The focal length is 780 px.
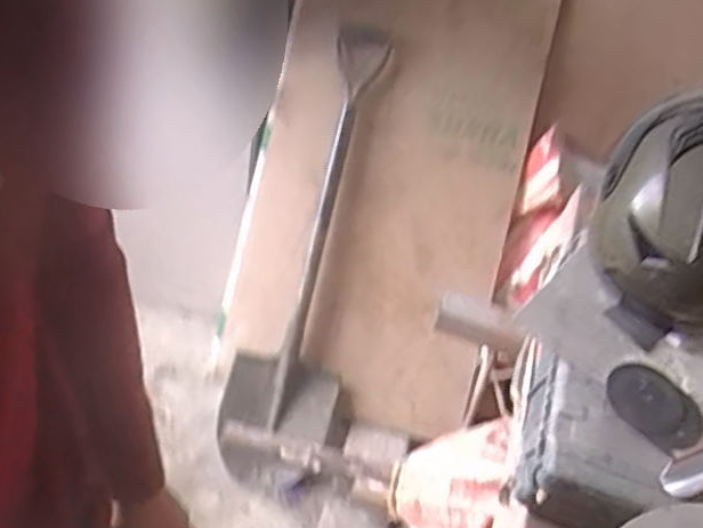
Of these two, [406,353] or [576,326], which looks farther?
[406,353]

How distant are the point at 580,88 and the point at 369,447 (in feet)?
2.533

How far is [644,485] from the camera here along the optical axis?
35.29 inches

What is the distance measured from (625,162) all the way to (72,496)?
2.511 feet

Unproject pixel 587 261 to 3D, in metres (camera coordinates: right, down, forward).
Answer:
(0.308, -0.003, 1.044)

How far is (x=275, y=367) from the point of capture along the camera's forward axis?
1.554m

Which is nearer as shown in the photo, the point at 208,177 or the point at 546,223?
the point at 546,223

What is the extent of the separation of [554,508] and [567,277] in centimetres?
29.5

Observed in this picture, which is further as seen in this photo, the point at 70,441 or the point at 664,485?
the point at 664,485

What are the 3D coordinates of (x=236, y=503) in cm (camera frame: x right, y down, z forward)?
(-21.3, 44.5, 142.3)

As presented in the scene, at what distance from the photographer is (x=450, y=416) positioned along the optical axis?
1497 mm

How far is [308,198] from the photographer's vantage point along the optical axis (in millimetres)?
1555

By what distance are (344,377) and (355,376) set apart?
2.5 cm

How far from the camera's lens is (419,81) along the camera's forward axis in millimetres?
1503

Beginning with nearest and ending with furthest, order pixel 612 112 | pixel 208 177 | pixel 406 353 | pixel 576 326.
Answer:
pixel 576 326 < pixel 612 112 < pixel 406 353 < pixel 208 177

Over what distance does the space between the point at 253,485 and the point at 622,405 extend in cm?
75.8

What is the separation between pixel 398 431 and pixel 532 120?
0.641m

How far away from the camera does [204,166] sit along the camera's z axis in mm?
1732

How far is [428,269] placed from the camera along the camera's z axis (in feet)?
5.054

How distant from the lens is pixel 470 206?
1.512 m

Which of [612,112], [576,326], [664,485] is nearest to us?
[664,485]

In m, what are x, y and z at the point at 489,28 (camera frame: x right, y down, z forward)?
(0.248, -0.426, 1.449)

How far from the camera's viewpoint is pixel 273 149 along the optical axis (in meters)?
1.569
